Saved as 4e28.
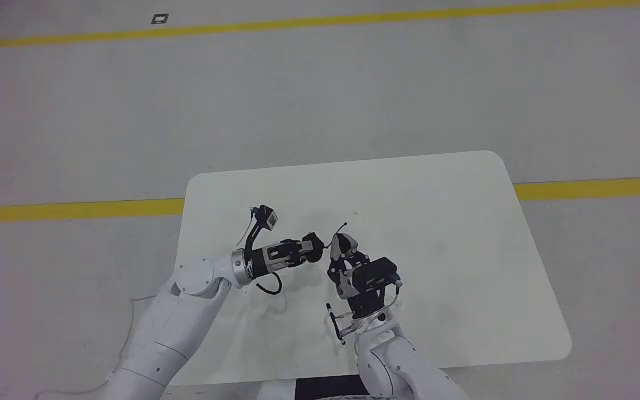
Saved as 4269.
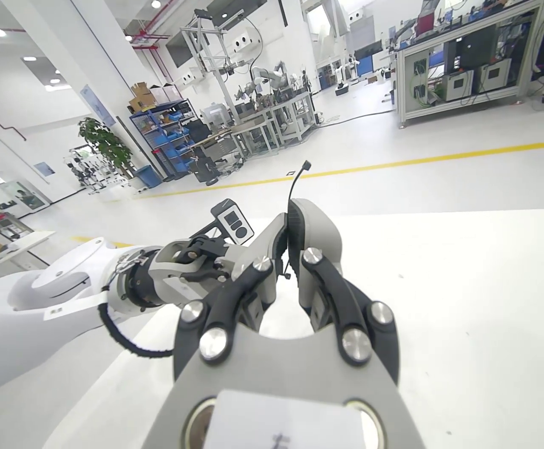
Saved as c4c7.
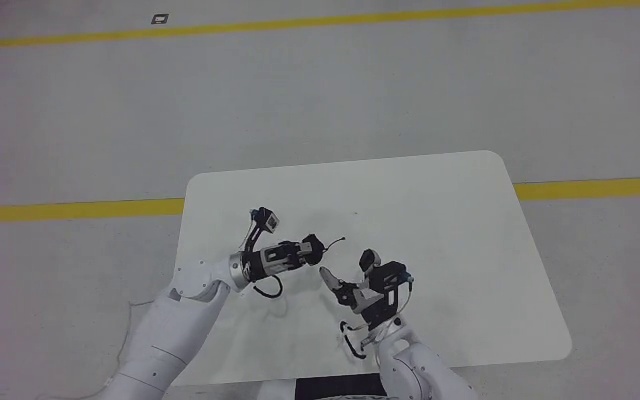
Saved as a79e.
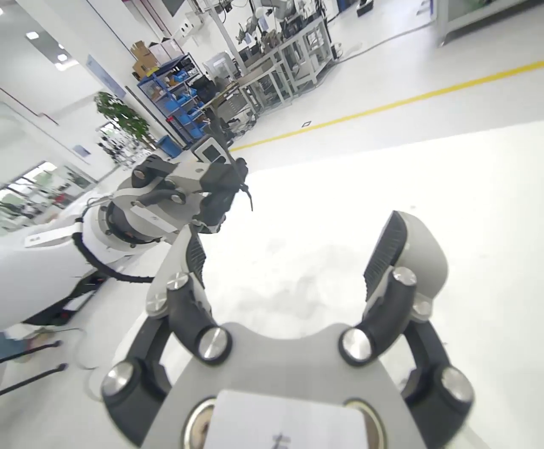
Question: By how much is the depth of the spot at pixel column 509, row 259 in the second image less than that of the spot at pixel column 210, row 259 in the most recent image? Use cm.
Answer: 16

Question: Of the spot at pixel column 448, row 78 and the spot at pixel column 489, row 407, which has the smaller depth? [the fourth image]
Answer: spot at pixel column 489, row 407

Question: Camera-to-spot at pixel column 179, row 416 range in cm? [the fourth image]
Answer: 5

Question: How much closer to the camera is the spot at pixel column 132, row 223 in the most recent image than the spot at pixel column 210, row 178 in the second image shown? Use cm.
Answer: 363

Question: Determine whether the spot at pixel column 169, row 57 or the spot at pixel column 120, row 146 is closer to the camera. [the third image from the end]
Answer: spot at pixel column 120, row 146

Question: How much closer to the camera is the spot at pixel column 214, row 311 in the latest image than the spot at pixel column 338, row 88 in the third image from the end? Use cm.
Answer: 530

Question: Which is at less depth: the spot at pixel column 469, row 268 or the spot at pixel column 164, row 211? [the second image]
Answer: spot at pixel column 469, row 268

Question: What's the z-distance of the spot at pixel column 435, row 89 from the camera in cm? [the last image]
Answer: 171

